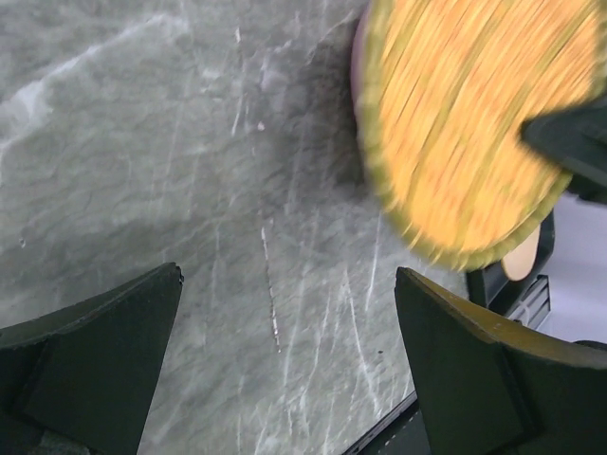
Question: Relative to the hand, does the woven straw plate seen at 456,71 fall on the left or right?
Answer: Right, judging by the image.

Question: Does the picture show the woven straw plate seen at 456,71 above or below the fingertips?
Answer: The woven straw plate seen at 456,71 appears above the fingertips in the picture.

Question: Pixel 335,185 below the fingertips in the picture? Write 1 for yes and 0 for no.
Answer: 0.

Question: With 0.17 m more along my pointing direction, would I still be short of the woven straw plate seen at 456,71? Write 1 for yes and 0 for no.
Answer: 0

